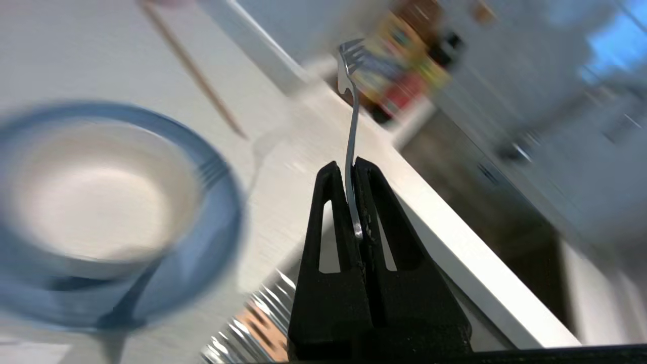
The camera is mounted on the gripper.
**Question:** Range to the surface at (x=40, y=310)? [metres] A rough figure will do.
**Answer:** About 0.22 m.

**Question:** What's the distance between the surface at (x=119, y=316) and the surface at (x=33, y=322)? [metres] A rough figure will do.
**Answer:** About 0.05 m.

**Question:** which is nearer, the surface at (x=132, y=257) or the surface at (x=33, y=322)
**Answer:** The surface at (x=33, y=322).

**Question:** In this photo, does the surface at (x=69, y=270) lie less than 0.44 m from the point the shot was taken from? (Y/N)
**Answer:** Y.

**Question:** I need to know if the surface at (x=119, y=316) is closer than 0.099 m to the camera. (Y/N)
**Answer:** N.

